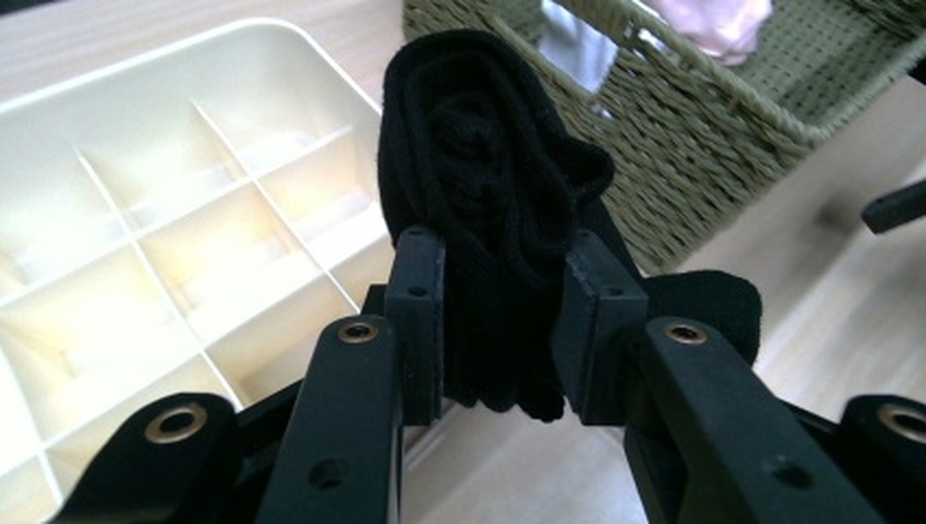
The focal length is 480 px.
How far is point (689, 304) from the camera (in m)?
0.091
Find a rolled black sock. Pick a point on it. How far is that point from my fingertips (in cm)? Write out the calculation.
Where the fingertips would meet: at (505, 270), depth: about 11.2 cm
Rolled black sock: at (492, 219), depth: about 9.6 cm
Forward = object depth - fingertip depth = 9.6 - 11.2 = -1.6 cm
Right of the fingertips: about -0.4 cm
Down from the fingertips: about -1.1 cm
Straight-line distance = sqrt(forward^2 + right^2 + down^2) = sqrt((-1.6)^2 + (-0.4)^2 + (-1.1)^2) = 2.0 cm
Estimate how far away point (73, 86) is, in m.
0.207
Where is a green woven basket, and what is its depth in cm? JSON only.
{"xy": [699, 118], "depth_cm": 20.2}
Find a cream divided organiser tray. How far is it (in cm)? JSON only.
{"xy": [132, 241], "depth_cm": 20.2}
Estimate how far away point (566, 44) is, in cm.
32.0
